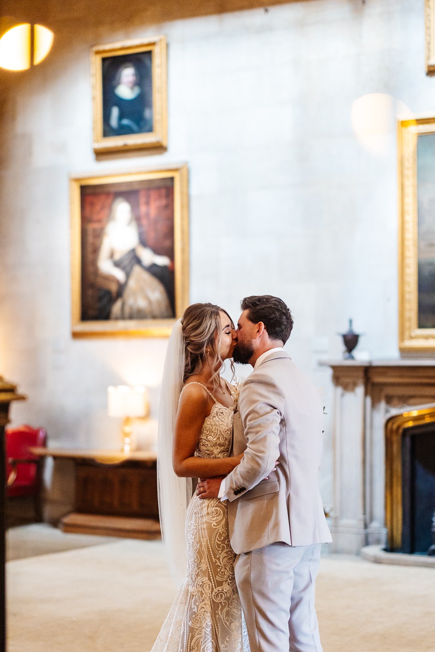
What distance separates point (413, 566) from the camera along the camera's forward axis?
8352mm

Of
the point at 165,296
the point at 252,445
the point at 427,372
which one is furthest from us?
the point at 165,296

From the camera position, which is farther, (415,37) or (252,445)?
(415,37)

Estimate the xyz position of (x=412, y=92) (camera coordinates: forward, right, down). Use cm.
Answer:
(912, 189, -226)

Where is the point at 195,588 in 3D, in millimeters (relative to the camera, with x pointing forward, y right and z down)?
(3842, -93, 1104)

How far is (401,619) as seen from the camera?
640cm

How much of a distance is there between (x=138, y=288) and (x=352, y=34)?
11.5ft

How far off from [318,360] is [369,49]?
313 cm

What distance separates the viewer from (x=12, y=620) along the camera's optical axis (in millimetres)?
6389

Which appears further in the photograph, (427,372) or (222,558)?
(427,372)

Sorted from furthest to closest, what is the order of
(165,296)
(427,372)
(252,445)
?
(165,296), (427,372), (252,445)

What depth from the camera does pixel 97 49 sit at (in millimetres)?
10704

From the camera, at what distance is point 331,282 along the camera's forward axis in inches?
370

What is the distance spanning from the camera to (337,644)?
5.75 meters

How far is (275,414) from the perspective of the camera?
3522 millimetres

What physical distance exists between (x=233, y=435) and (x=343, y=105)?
6.25 metres

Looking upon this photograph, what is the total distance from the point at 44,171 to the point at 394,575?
20.6 ft

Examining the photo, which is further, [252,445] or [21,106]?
[21,106]

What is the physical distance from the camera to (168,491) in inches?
169

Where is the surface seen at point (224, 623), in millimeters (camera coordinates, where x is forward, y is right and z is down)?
(3769, 27, 1226)

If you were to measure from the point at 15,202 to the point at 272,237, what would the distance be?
3.51m

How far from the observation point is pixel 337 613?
657cm

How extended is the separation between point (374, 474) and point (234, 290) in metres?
2.44
